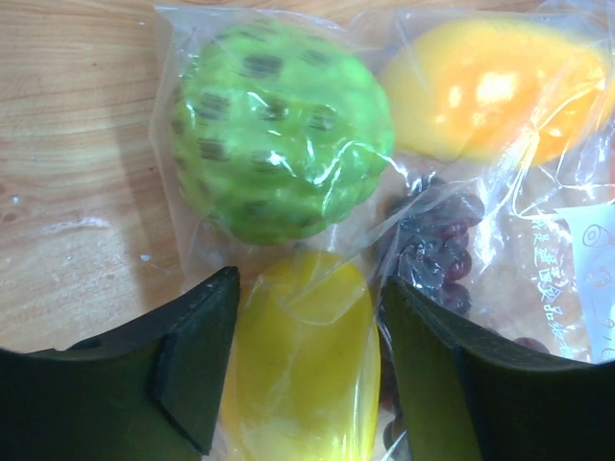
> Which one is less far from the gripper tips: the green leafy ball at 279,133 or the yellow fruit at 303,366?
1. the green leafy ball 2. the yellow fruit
2
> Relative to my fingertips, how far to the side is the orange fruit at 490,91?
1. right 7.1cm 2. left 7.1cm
1
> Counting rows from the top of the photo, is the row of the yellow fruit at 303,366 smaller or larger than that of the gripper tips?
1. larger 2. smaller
1
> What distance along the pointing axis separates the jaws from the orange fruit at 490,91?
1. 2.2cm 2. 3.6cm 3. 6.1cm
3
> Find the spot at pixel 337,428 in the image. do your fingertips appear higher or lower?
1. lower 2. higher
2
